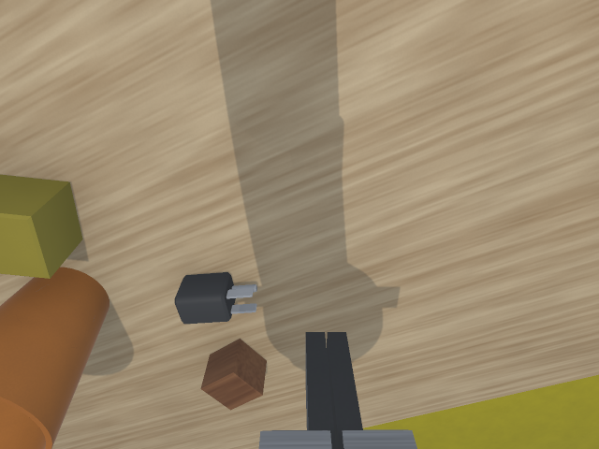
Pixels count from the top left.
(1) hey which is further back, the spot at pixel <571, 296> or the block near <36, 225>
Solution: The spot at pixel <571, 296>
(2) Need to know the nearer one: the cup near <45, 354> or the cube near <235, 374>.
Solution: The cup
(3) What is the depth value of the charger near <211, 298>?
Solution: 23.5cm
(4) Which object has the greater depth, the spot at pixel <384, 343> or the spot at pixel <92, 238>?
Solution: The spot at pixel <384, 343>
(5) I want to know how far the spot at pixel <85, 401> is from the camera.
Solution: 33.6cm
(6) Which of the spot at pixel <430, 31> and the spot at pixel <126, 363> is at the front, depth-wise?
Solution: The spot at pixel <430, 31>
